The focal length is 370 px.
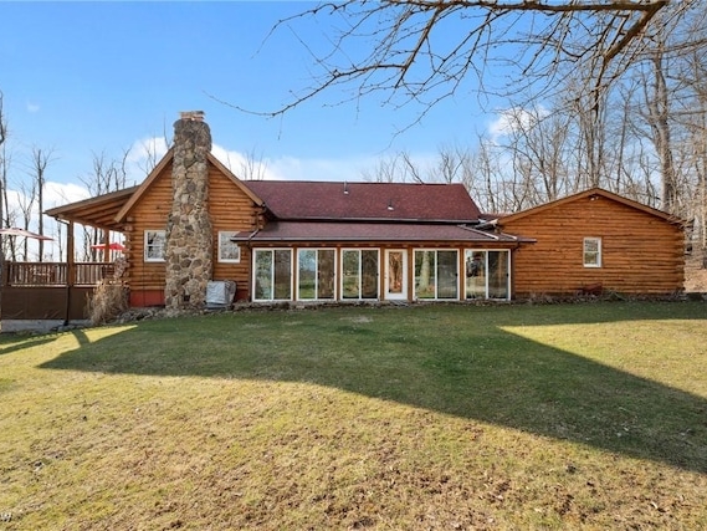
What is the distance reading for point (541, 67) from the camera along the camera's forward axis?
3595mm

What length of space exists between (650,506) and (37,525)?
4.52m

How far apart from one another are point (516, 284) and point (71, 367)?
1504cm

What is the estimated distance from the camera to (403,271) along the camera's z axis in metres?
15.0

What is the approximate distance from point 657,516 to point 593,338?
6.52 metres

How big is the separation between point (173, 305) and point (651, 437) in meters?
13.8

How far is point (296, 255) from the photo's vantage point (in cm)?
1453

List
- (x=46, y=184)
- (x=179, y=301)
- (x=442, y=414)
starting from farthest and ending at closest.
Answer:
1. (x=46, y=184)
2. (x=179, y=301)
3. (x=442, y=414)

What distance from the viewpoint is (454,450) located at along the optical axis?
3.62 metres

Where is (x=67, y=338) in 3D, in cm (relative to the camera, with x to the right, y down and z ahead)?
(-766, 196, 975)

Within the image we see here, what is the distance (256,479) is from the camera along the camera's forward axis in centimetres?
320

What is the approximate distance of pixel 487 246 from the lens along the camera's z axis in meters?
15.1

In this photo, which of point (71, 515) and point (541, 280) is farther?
point (541, 280)

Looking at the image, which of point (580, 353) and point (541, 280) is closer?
point (580, 353)

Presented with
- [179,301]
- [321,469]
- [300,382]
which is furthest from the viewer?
[179,301]

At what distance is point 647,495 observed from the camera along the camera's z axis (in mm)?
2967

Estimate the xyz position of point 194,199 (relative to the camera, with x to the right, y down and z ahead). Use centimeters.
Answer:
(-616, -255, 1425)

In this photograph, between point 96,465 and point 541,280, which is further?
point 541,280

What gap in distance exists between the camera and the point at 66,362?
23.4 feet

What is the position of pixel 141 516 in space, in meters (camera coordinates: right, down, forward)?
(-1.59, 1.88, 2.75)

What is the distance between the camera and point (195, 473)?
10.8ft

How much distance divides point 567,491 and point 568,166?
3162 cm

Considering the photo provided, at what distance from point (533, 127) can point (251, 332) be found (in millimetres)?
7802
